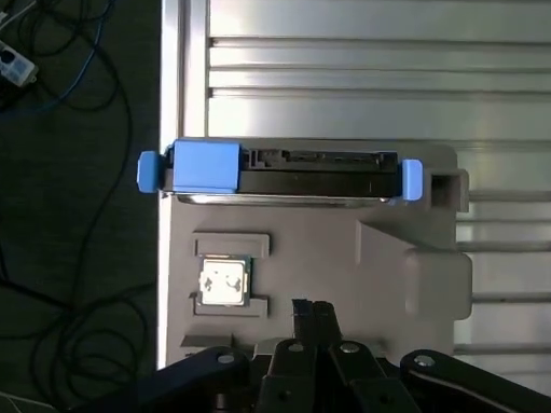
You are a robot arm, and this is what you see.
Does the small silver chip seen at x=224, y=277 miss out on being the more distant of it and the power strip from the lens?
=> yes
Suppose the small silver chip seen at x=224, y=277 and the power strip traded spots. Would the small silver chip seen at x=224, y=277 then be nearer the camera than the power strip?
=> no
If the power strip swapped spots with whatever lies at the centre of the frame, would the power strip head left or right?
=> right
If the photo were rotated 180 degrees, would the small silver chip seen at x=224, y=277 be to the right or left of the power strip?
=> left
